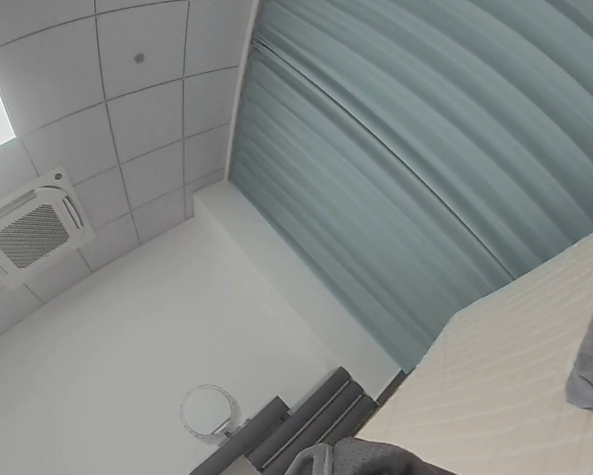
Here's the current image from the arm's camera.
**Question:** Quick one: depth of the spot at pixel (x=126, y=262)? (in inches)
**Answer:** The z-distance from the camera to the spot at pixel (x=126, y=262) is 126.8 inches.

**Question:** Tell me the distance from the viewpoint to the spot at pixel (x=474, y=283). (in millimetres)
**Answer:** The camera sees the spot at pixel (x=474, y=283) at a depth of 1861 millimetres.

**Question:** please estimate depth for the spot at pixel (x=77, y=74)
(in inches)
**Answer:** The camera sees the spot at pixel (x=77, y=74) at a depth of 65.0 inches.

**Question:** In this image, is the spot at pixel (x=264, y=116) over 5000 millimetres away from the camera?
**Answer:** No

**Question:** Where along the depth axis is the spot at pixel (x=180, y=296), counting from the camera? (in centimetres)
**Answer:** The spot at pixel (x=180, y=296) has a depth from the camera of 315.2 centimetres.

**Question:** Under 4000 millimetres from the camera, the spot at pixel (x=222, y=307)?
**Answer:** Yes

